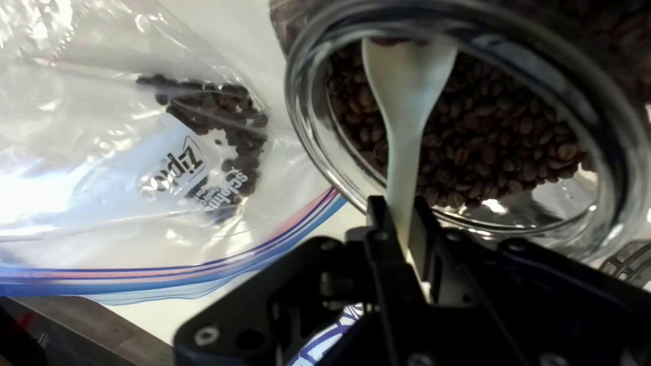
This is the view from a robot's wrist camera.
proximity winner the point at x=634, y=253 vs the pale plastic spoon at x=406, y=96	pale plastic spoon at x=406, y=96
depth of the point at x=114, y=137 (m)	0.266
depth of the point at x=442, y=266 (m)	0.121
Euclidean distance the point at x=139, y=284 to the pale plastic spoon at x=406, y=96 (m)	0.198
the point at x=228, y=35 distance from lens (m)	0.244
